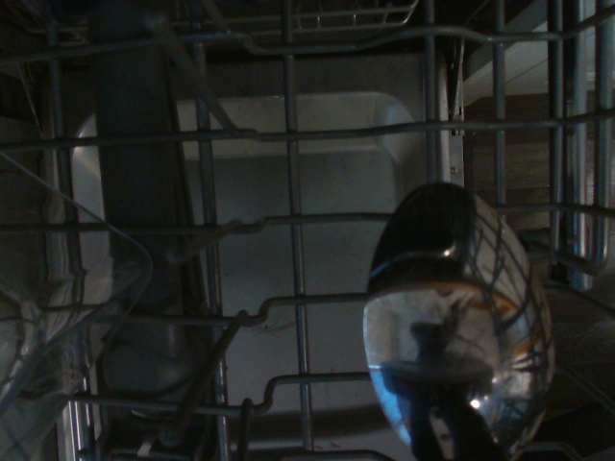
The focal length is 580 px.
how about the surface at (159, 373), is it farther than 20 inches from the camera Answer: No.
